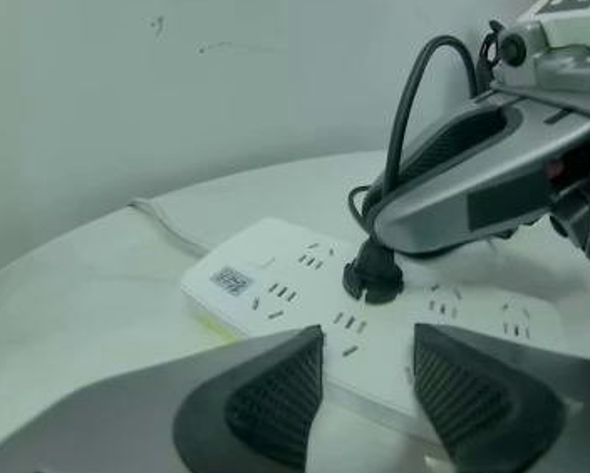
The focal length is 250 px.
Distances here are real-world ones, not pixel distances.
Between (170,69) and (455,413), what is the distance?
0.407 metres

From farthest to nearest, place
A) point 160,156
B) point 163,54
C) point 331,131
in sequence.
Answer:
1. point 331,131
2. point 160,156
3. point 163,54

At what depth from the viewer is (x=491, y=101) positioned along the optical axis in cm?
9.8

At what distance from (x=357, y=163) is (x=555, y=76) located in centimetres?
35.9

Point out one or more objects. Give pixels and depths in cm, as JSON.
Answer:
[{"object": "black plug", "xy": [371, 272], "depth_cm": 12.1}]

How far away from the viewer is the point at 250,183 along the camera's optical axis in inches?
13.87

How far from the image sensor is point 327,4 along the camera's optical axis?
33.4cm

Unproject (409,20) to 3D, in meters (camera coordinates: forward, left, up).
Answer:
(0.432, -0.243, 0.519)

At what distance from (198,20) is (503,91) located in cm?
36.3

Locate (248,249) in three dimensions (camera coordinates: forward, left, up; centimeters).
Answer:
(15.5, 2.7, -0.8)

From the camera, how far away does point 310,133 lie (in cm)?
44.3

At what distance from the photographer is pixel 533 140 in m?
0.062

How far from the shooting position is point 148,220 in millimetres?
286

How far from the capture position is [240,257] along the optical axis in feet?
0.498

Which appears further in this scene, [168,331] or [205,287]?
[168,331]

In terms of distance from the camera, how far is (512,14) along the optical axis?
2.206 feet

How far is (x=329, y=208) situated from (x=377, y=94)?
14.67 inches

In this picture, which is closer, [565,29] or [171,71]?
[565,29]
